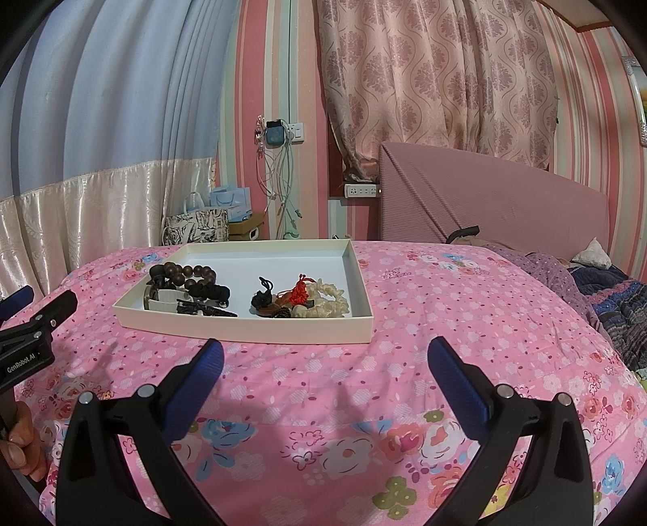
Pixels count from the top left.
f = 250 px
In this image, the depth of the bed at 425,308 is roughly 29.3 cm.
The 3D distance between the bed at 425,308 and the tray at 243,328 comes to 21.7 cm.
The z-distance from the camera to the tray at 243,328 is 23.9 cm.
